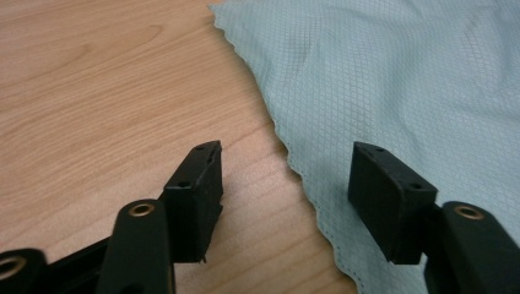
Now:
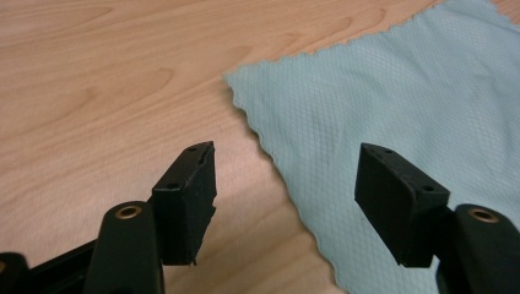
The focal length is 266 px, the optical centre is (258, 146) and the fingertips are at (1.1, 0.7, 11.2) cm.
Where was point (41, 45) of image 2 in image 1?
[48, 15]
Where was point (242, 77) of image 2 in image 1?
[225, 7]
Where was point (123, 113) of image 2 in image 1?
[114, 61]
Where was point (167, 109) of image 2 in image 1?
[154, 56]
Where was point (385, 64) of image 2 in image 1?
[374, 1]
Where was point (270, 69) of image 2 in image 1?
[254, 4]
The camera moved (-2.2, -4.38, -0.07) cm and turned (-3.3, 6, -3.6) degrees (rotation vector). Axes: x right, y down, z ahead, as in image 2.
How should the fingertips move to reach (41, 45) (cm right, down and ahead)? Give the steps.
Match in image 1: (48, 15)
Lens distortion: small
With the camera's turn undone = (48, 15) rotated by (3.3, -6, 3.6) degrees = (1, -34)
Parallax in y = -34 - 45 = -79 px
Pixels from centre = -34 - 146 = -180 px
Depth = (focal length * move down - pixels from centre * move ahead) / parallax = (266 * (-4.38) - (-180) * (-0.07)) / (-79) = (-1165.08 - 12.6) / (-79) = -1177.68 / (-79) = 14.9 cm
Right of the camera: about -12.3 cm
Down from the camera: about -5.7 cm
Offset = (right, down, depth) - fingertips = (-12.3, -5.7, 14.9) - (1.1, 0.7, 11.2) = (-13.4, -6.4, 3.7) cm
Between the fingers? no
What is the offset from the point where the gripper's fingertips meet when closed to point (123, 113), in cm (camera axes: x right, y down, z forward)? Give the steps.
Match in image 1: (114, 61)
Lens distortion: small
With the camera's turn undone = (114, 61) rotated by (3.3, -6, 3.6) degrees = (79, 27)
Parallax in y = 27 - 113 = -86 px
Pixels from centre = 27 - 146 = -119 px
Depth = (focal length * move down - pixels from centre * move ahead) / parallax = (266 * (-4.38) - (-119) * (-0.07)) / (-86) = (-1165.08 - 8.33) / (-86) = -1173.41 / (-86) = 13.6 cm
Right of the camera = (x - centre x) * depth / focal length = (123 - 258) * 13.6 / 266 = -6.9 cm
Down from the camera = (y - centre y) * depth / focal length = (113 - 146) * 13.6 / 266 = -1.7 cm
Offset = (right, down, depth) - fingertips = (-6.9, -1.7, 13.6) - (1.1, 0.7, 11.2) = (-8.0, -2.4, 2.4) cm
Between the fingers? no
